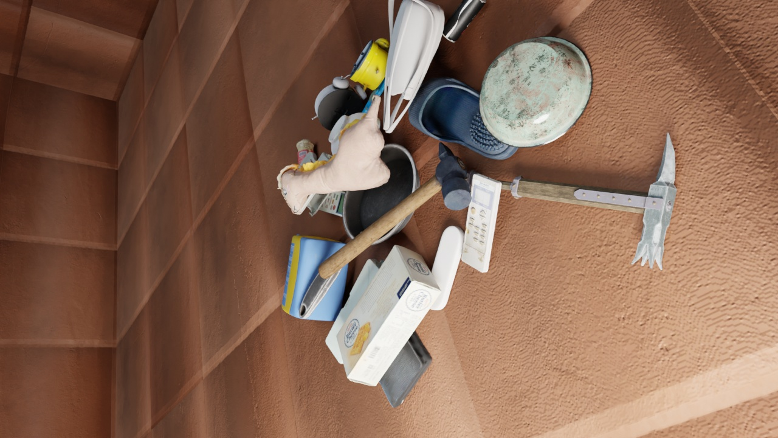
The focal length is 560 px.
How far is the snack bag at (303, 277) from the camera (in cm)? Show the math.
Endpoints: (322, 237), (310, 319)
True size ≈ 16.9 cm
Apparent size = sqrt((322 - 310)^2 + (319 - 237)^2) = 83 px
Distance from the camera = focal length * true size / apparent size = 560 * 16.9 / 83 = 114.0 cm
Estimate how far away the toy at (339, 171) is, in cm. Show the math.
Endpoints: (378, 97), (293, 213)
True size ≈ 26.2 cm
Apparent size = sqrt((378 - 293)^2 + (213 - 97)^2) = 144 px
Distance from the camera = focal length * true size / apparent size = 560 * 26.2 / 144 = 101.9 cm
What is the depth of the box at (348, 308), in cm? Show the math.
Endpoints: (371, 259), (333, 356)
True size ≈ 18.8 cm
Apparent size = sqrt((371 - 333)^2 + (356 - 259)^2) = 104 px
Distance from the camera = focal length * true size / apparent size = 560 * 18.8 / 104 = 101.2 cm
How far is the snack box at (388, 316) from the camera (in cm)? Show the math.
Endpoints: (424, 261), (347, 377)
True size ≈ 22.6 cm
Apparent size = sqrt((424 - 347)^2 + (377 - 261)^2) = 139 px
Distance from the camera = focal length * true size / apparent size = 560 * 22.6 / 139 = 91.1 cm
